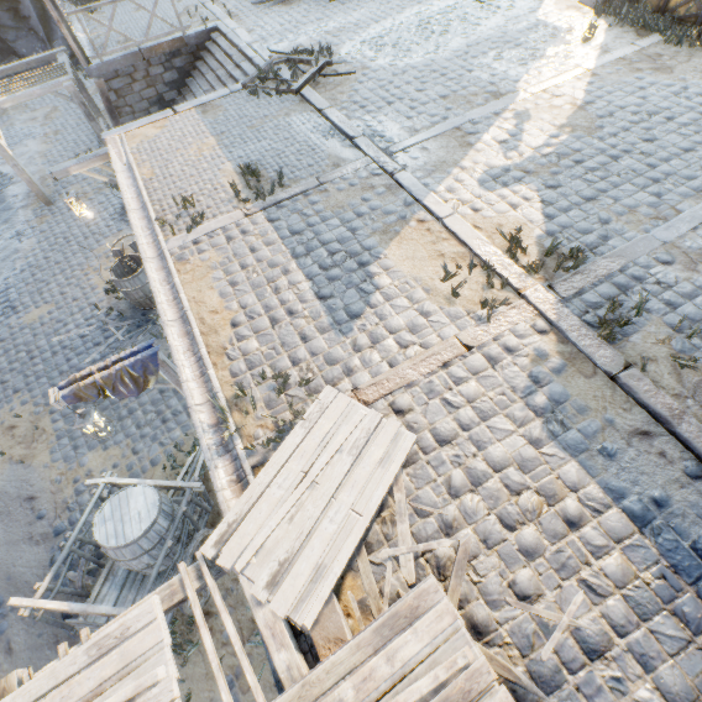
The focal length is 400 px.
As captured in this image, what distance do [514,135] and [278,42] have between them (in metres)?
7.58

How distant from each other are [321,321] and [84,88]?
50.8 ft

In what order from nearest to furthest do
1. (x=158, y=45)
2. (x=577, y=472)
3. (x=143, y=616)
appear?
1. (x=143, y=616)
2. (x=577, y=472)
3. (x=158, y=45)

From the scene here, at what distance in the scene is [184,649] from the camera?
20.2 ft

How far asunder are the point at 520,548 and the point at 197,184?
25.2 ft

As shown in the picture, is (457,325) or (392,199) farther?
(392,199)

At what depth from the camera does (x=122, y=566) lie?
5.78 m

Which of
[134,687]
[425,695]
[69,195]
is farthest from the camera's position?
[69,195]

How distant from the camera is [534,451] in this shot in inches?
157

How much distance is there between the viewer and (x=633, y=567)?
335 centimetres

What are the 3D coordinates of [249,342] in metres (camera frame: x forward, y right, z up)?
(5.20, -1.34, 0.10)

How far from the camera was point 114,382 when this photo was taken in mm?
5596

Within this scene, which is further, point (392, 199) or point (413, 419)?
point (392, 199)

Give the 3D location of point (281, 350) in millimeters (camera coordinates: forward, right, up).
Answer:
(5072, -891, 7)

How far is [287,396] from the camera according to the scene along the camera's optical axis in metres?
4.70

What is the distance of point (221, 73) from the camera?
11.4m

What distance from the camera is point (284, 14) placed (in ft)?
38.9

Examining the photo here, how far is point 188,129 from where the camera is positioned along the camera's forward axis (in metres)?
8.71

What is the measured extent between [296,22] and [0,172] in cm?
1304

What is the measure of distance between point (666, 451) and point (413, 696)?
318 cm

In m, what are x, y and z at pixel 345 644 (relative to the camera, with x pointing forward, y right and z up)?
(3.12, -0.04, -2.32)

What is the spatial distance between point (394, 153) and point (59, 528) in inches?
369

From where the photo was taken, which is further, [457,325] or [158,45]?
[158,45]
